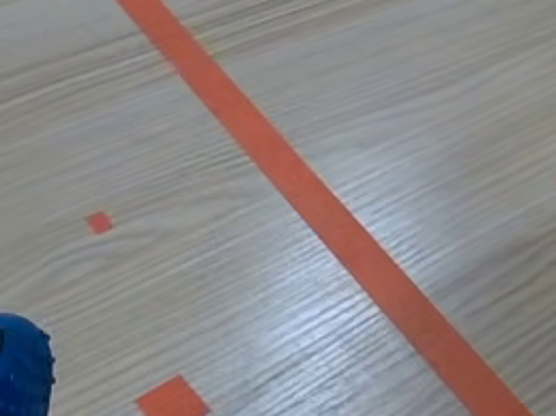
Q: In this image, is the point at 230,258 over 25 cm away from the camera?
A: Yes
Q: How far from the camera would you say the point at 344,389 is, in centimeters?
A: 30.7 cm
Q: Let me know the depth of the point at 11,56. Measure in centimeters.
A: 41.2 cm
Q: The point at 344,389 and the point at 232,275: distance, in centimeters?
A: 6.6 cm
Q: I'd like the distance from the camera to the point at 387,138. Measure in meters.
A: 0.396 m
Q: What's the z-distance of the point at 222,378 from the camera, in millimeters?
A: 306 mm
